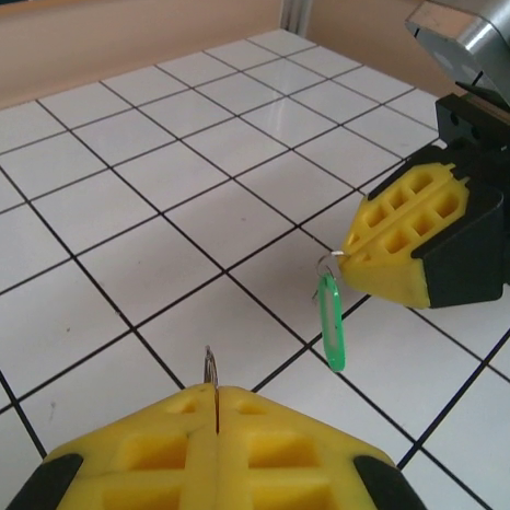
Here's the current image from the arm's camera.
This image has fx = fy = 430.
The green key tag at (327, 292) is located 12.8 cm from the end effector's fingertips.
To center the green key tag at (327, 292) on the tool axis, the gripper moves 5.5 cm to the right and 3.8 cm down.
